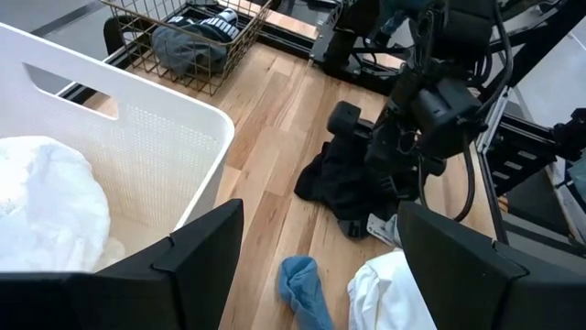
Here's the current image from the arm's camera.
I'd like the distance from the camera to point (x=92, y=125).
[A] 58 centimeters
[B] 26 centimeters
B
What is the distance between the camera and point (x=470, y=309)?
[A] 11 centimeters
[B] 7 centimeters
B
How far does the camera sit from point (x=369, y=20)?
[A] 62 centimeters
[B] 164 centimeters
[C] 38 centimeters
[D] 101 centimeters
A
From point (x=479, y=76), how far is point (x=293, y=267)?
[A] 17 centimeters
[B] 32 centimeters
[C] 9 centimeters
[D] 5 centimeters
B
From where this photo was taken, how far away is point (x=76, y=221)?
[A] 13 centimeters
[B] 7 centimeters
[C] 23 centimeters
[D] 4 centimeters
C
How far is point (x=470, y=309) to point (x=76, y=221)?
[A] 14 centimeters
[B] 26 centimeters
B
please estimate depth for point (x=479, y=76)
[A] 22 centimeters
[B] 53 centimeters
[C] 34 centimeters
C
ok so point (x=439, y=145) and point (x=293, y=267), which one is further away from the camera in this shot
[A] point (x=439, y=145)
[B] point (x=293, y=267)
B
